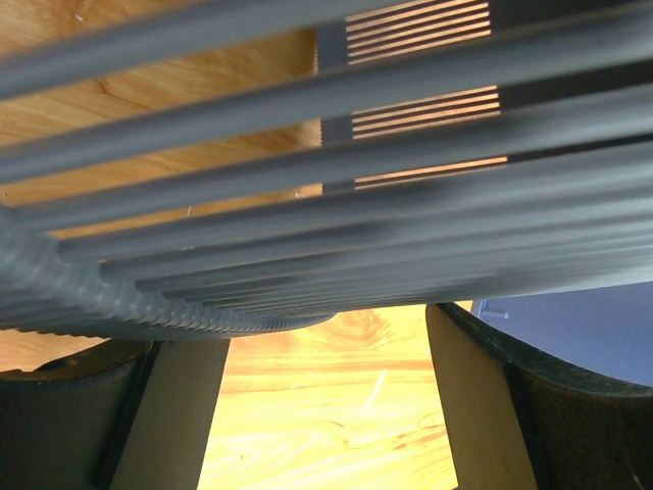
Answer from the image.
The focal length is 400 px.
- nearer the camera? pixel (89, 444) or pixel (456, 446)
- Going with pixel (89, 444).
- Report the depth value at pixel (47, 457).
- That's 6 cm.
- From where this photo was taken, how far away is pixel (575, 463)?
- It's 6 cm away.
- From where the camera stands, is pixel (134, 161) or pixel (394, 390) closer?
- Pixel (134, 161) is closest.
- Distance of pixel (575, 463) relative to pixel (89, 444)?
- That's roughly 8 cm.
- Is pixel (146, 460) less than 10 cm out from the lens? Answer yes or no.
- Yes
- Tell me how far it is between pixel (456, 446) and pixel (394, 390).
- 22 cm
